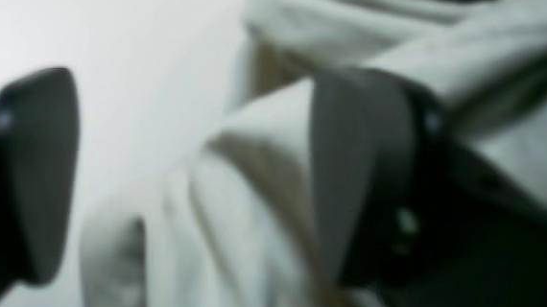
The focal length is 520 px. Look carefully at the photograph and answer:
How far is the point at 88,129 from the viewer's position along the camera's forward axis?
0.701ft

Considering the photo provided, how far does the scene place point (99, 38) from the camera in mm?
228

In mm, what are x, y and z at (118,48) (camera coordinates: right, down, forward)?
(-71, -48, 230)

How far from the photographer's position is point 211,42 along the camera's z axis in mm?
250

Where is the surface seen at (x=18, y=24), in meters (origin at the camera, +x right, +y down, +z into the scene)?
(-0.113, -0.057, 0.215)

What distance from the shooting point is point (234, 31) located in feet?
0.841

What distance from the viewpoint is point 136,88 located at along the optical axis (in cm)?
22.8

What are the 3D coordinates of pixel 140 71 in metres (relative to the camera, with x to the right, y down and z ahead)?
(-0.061, -0.037, 0.231)

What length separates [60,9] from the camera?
0.225m

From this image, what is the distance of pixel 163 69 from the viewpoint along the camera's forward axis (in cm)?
23.5

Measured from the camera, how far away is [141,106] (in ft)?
0.742

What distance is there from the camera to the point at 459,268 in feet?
0.267
